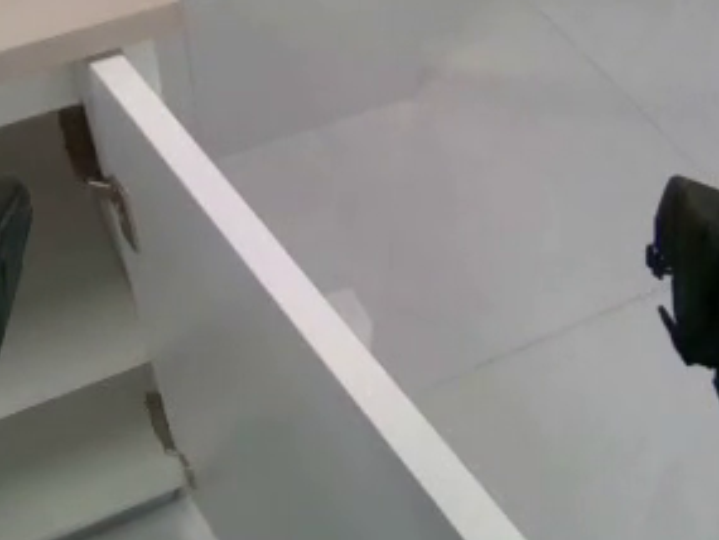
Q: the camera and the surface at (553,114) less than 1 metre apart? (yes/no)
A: no
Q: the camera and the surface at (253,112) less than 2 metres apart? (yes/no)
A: yes
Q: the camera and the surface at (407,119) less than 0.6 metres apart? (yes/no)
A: no
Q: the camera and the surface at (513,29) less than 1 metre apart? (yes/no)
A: no
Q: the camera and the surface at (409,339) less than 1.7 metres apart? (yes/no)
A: yes
